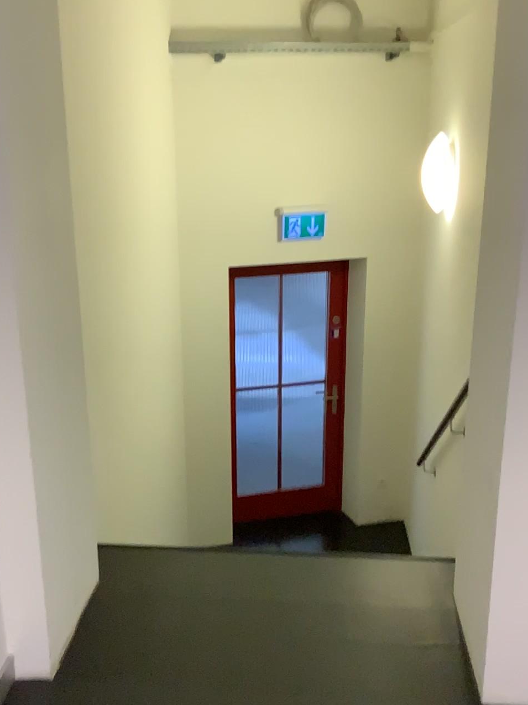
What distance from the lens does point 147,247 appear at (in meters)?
4.19

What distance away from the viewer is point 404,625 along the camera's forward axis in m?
2.79

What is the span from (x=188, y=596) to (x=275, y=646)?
16.8 inches

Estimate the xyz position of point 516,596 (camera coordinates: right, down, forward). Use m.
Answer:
(0.66, 0.64, 2.33)

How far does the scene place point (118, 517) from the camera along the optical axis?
410 centimetres

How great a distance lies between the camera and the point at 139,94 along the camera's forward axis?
4.11 metres

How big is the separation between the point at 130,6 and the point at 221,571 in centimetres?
251

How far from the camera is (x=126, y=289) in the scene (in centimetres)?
412

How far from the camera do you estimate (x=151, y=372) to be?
417 centimetres

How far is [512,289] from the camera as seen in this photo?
2193 mm

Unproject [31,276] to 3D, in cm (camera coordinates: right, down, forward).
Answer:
(-63, -21, 238)

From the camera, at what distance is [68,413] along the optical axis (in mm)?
2621

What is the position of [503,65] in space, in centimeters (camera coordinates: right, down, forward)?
(61, -73, 234)

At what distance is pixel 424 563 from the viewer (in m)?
3.26
